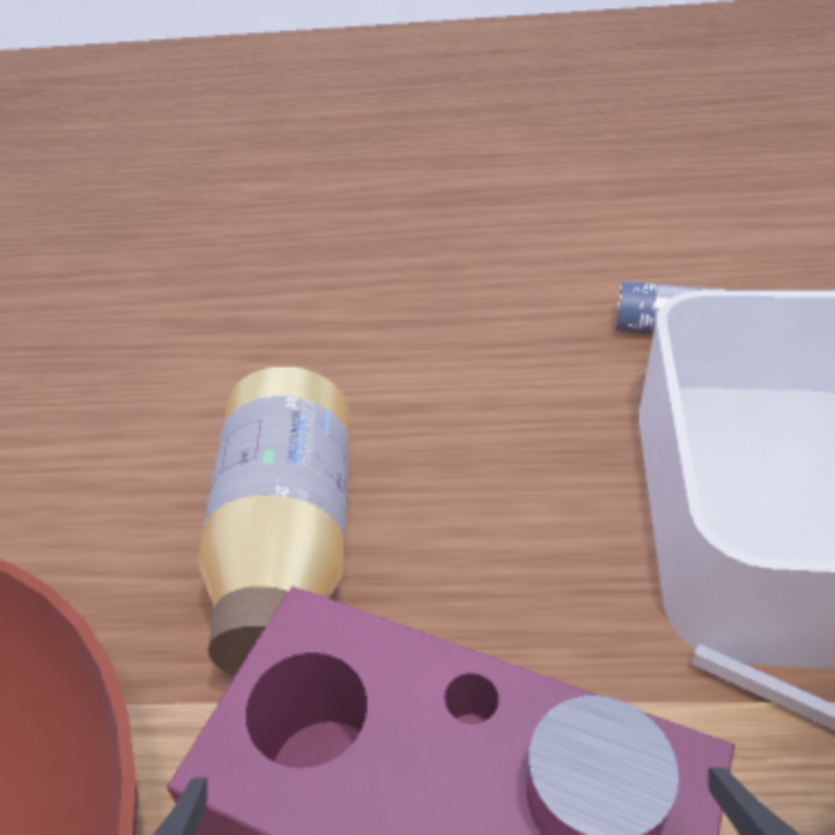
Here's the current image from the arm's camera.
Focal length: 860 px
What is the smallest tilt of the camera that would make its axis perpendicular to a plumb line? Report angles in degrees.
about 44°

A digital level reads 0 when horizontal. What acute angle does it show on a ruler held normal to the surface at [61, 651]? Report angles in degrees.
about 26°

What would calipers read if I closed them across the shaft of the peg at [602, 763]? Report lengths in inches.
about 1 in

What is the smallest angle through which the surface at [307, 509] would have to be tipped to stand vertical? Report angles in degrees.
about 52°

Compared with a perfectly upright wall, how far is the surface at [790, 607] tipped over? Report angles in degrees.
about 0°

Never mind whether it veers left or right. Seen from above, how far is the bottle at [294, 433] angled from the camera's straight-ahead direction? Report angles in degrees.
about 1°

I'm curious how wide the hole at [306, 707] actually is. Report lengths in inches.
about 1 in

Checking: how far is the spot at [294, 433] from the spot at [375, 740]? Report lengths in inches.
about 5 in

